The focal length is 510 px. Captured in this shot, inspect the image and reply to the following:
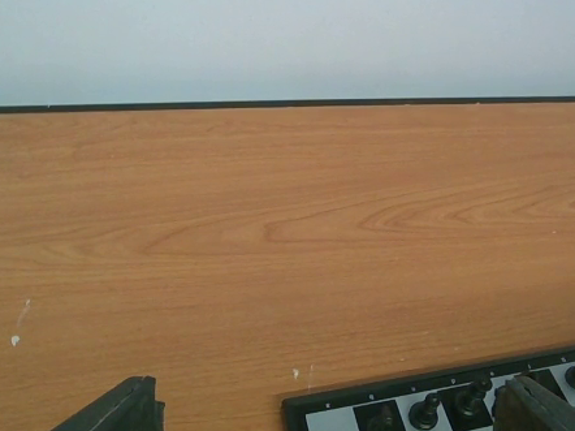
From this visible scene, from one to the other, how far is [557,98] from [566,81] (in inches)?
1.03

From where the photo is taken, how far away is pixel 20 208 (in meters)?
0.473

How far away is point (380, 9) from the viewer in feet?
1.936

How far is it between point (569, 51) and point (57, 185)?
0.657m

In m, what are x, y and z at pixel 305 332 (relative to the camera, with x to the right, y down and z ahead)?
(0.014, 0.092, 0.400)

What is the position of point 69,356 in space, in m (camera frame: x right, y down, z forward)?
(-0.157, 0.102, 0.376)

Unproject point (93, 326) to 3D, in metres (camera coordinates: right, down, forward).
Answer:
(-0.147, 0.084, 0.394)

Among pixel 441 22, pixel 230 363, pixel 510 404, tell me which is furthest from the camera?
pixel 441 22

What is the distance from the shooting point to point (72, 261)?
1.430ft

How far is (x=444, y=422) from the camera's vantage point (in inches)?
13.28

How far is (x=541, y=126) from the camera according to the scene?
63.0cm

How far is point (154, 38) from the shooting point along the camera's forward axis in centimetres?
57.7

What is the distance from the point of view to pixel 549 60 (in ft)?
2.219

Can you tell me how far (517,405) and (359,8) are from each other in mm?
577

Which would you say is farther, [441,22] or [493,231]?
[441,22]

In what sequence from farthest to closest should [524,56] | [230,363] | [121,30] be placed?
[524,56]
[121,30]
[230,363]

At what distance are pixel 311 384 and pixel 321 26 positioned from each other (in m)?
0.412

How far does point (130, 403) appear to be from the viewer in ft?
0.258

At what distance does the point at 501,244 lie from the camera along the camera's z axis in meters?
0.481

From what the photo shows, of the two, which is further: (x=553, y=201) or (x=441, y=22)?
(x=441, y=22)

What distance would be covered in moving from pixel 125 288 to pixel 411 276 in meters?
0.243

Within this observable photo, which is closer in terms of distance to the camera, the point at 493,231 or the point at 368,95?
the point at 493,231

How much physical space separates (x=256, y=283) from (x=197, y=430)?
0.129 metres
